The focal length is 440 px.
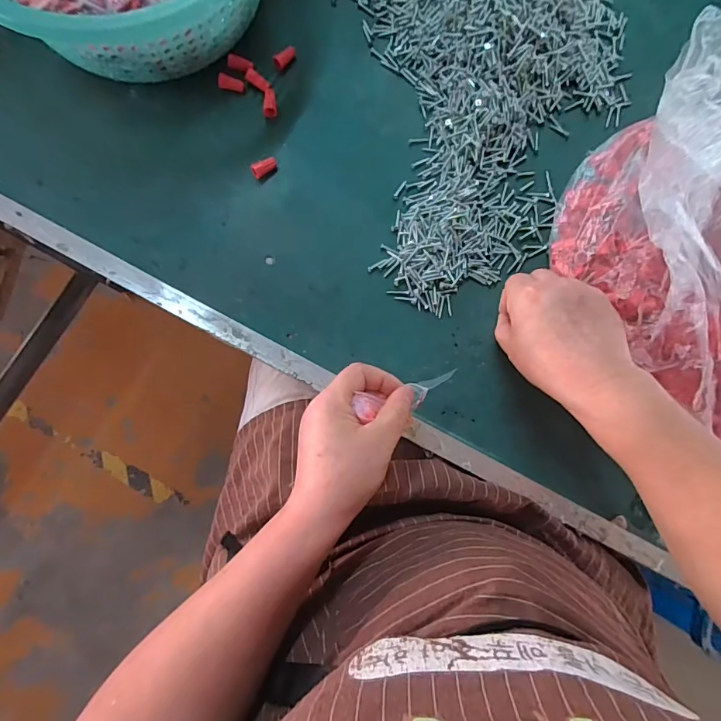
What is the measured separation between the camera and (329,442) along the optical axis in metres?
0.292

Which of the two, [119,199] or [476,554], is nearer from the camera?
[476,554]

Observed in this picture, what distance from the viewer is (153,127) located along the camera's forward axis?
396 mm

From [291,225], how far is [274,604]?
305 mm

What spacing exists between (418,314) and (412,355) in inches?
1.50

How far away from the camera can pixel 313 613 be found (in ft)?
1.070

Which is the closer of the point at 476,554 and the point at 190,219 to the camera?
the point at 476,554

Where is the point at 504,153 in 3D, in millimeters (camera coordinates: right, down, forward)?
(136, -196, 413)

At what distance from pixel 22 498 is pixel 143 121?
3.316 ft

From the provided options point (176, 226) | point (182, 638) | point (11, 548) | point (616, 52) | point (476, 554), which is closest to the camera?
point (182, 638)

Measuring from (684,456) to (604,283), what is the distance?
16.3cm

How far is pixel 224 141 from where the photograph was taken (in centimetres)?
40.0

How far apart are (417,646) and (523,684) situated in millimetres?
52

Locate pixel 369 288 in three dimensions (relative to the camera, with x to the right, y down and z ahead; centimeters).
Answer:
(0.8, -6.7, 40.0)

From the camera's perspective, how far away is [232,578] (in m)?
0.275

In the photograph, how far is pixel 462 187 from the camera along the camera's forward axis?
1.327ft

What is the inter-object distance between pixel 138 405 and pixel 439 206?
99.3 cm

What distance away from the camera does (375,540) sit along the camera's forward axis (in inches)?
13.90

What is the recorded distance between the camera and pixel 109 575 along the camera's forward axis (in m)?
1.056

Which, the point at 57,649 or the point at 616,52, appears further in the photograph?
the point at 57,649

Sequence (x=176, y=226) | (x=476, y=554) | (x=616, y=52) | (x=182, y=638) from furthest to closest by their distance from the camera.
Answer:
(x=616, y=52)
(x=176, y=226)
(x=476, y=554)
(x=182, y=638)

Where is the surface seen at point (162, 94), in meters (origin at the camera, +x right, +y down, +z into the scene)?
(-0.181, -0.243, 0.398)

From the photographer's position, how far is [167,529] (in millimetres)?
1072
